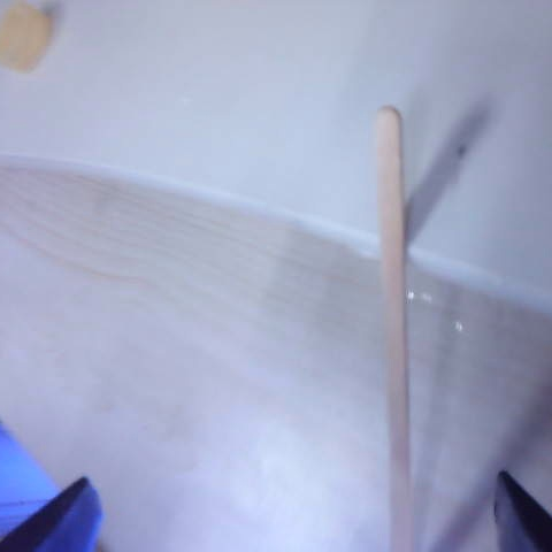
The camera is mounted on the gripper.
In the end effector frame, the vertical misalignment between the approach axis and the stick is 5cm up.
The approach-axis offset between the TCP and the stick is 6cm.
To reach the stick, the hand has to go right.
